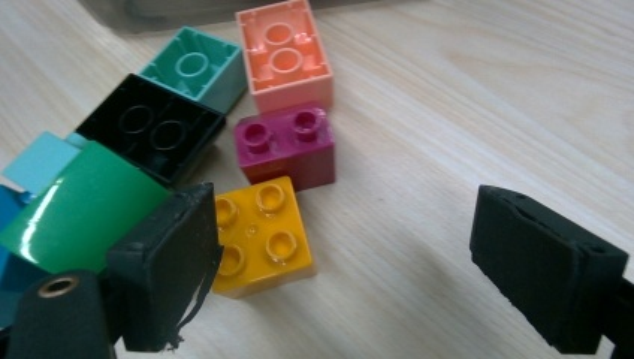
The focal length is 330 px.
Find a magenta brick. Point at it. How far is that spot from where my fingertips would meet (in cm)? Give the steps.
Where the fingertips would meet: pixel (342, 198), depth ≈ 11.2 cm
Magenta brick: pixel (289, 150), depth ≈ 10.5 cm
Ahead = object depth - fingertip depth = 10.5 - 11.2 = -0.7 cm
Right of the fingertips ≈ -1.8 cm
Down from the fingertips ≈ -1.6 cm
Distance = sqrt(ahead^2 + right^2 + down^2) = sqrt((-0.7)^2 + (-1.8)^2 + (-1.6)^2) = 2.5 cm
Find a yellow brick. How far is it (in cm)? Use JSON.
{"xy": [262, 237], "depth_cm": 10.2}
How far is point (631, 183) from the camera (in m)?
0.12
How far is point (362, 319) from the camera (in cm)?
10.8
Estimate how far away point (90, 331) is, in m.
0.05
